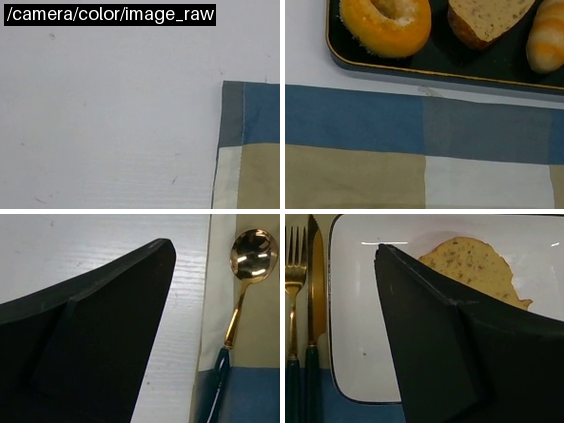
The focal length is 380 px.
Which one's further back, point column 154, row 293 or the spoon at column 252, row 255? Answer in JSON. {"answer": "spoon at column 252, row 255"}
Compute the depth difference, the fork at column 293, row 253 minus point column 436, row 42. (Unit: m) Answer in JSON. {"answer_m": -0.067}
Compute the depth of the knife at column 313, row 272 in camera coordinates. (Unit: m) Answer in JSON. {"answer_m": 0.325}
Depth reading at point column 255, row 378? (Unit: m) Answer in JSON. {"answer_m": 0.308}
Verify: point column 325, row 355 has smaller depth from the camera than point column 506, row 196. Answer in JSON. {"answer": true}
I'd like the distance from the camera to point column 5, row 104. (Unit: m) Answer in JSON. {"answer_m": 0.349}
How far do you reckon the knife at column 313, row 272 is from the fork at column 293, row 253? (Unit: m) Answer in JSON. {"answer_m": 0.024}
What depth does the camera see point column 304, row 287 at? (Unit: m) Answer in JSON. {"answer_m": 0.328}
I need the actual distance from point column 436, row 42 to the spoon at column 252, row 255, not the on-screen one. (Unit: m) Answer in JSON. {"answer_m": 0.303}
